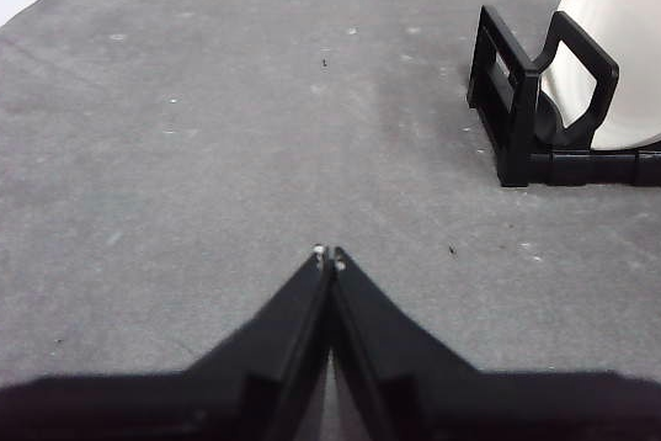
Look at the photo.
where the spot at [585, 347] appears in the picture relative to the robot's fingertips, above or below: Below.
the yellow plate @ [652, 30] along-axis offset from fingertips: 26 centimetres.
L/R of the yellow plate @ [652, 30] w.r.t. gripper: Right.
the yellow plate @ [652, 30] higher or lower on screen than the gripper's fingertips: Higher.
